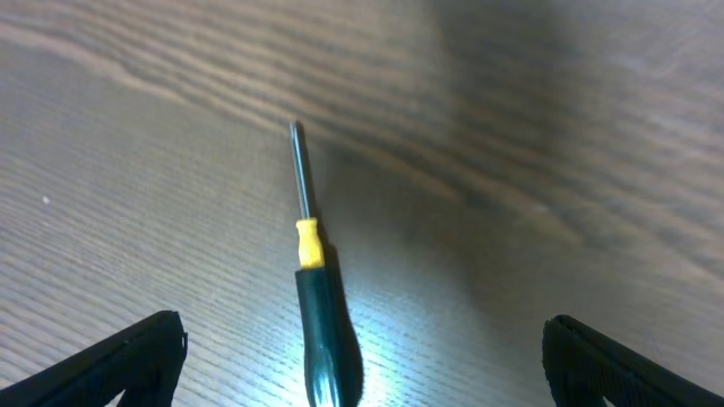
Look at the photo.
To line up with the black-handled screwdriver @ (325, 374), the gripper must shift left.
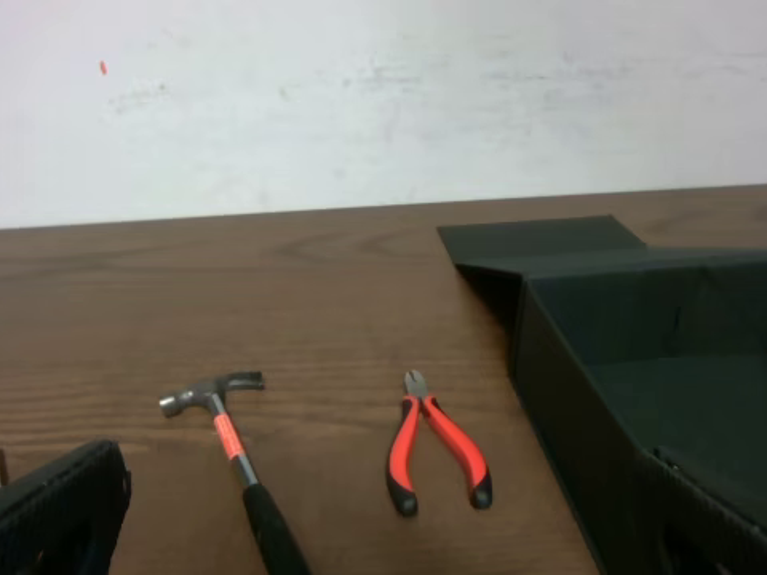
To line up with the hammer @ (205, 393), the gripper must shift left.
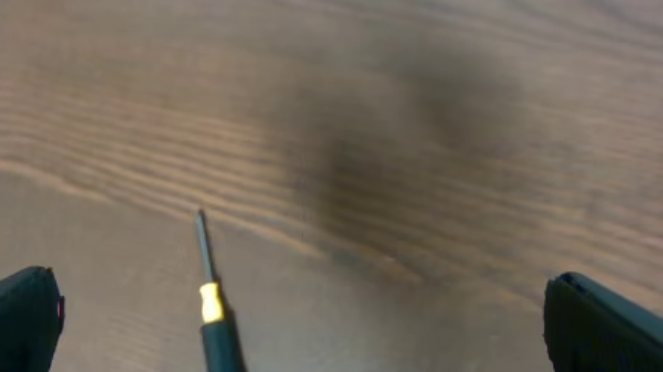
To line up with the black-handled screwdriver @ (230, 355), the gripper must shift left.
